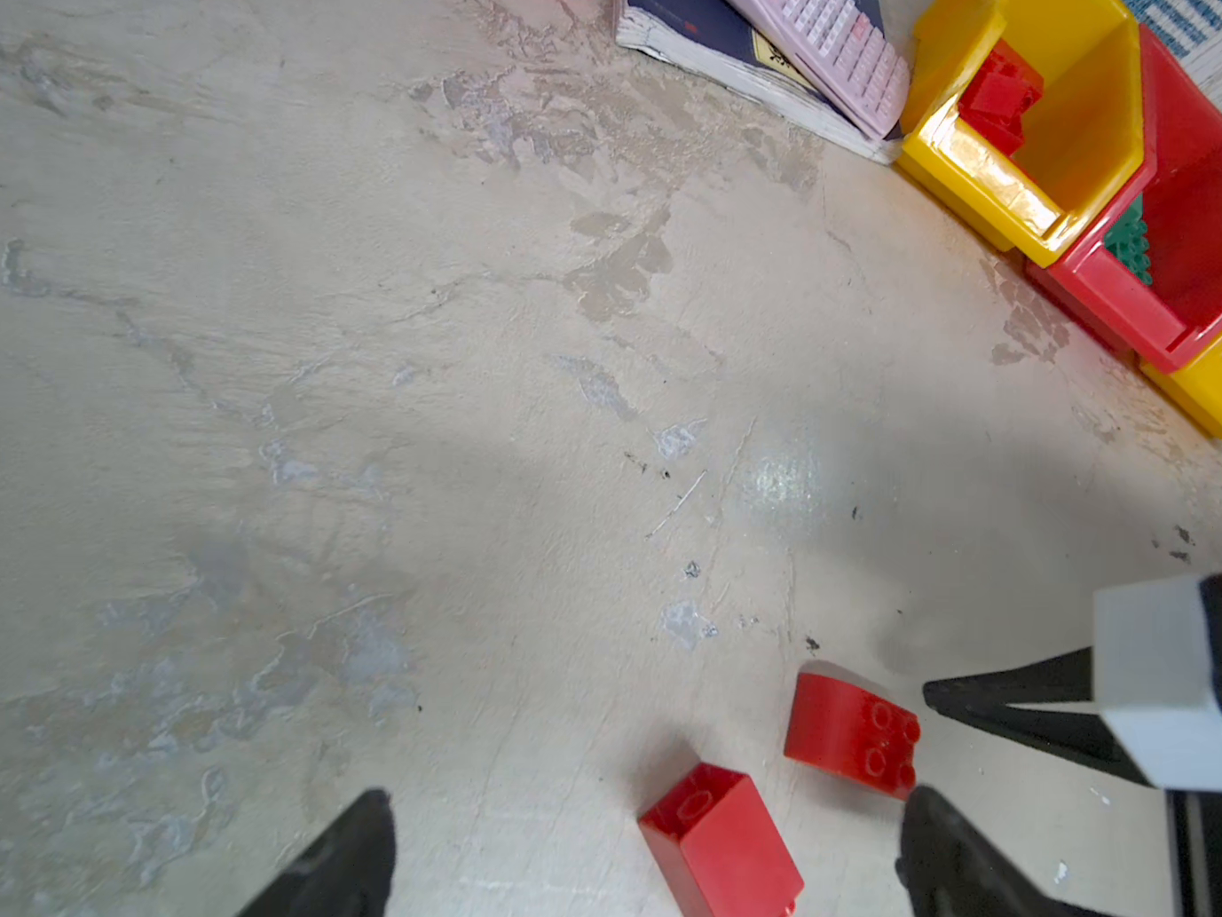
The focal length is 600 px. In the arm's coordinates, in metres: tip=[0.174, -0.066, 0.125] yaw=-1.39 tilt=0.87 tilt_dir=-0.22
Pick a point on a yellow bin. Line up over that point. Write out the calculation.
Yellow bin: pixel (1031, 196)
Spot straight below the gripper: (488, 748)
Error right in the image ≈ 0.281 m
Error up in the image ≈ 0.270 m
Image right, in the arm's axes = (cos(yaw), sin(yaw)) = (cos(-1.39), sin(-1.39)) = (0.180, -0.984)
Image up, in the arm's axes = (-sin(yaw), cos(yaw)) = (0.984, 0.180)
Move = error right · image right + error up · image up = 0.281 · (0.180, -0.984) + 0.270 · (0.984, 0.180) = (0.316, -0.228) m
Goal = tip + move = (0.174, -0.066) + (0.316, -0.228) = (0.490, -0.294) m
Length of the move = √(0.316² + (-0.228)²) = 0.390 m
Lined up before moving (within 0.02 m)? 0.390 ≥ 0.02, so no
